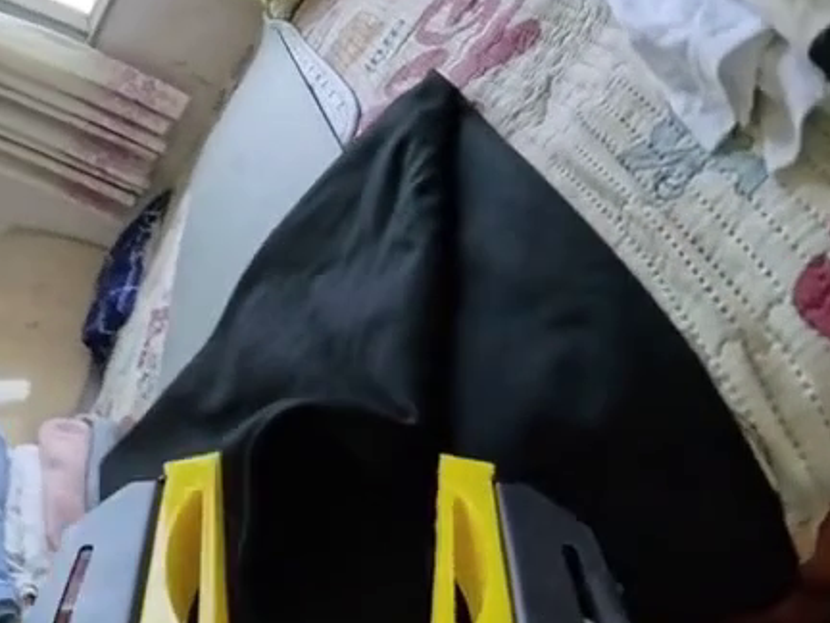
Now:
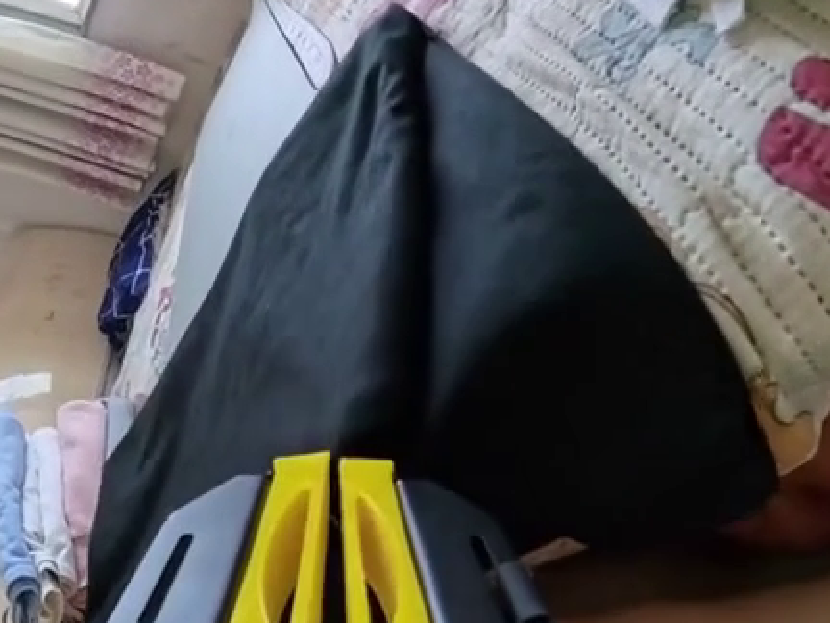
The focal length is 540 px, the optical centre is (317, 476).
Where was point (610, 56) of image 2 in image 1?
[657, 171]
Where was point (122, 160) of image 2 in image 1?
[118, 174]
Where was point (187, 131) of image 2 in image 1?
[185, 151]
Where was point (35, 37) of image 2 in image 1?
[45, 41]
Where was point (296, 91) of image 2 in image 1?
[316, 138]
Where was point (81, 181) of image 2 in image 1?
[76, 191]
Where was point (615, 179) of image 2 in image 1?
[658, 298]
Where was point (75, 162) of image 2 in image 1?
[72, 171]
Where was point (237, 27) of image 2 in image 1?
[244, 52]
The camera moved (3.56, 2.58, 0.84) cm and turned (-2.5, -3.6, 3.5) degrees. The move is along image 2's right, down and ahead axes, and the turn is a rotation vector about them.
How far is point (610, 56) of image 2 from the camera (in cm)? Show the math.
In image 1: (657, 171)
Lens distortion: too large to triangulate
Estimated depth ≈ 18.7 cm
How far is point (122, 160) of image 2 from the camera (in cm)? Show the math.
In image 1: (118, 174)
Lens distortion: too large to triangulate
Estimated depth ≈ 216.7 cm
